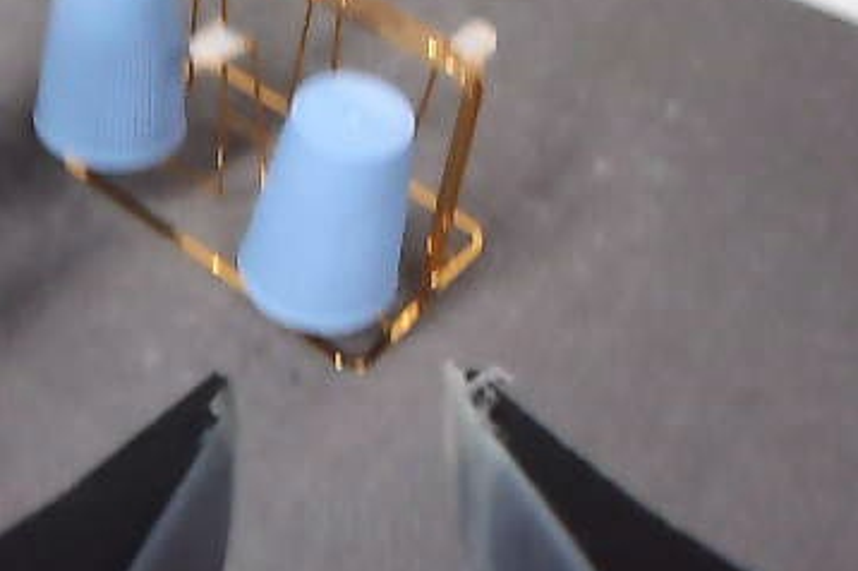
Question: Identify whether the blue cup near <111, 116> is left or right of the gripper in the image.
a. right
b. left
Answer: b

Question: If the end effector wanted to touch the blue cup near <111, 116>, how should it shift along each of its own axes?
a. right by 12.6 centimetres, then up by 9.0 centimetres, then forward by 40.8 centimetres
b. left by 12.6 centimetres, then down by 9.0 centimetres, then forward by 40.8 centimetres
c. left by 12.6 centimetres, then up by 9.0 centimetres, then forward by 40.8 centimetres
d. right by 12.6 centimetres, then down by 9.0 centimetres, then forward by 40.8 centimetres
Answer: b

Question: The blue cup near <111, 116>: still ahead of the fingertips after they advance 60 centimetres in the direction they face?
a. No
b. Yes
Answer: a

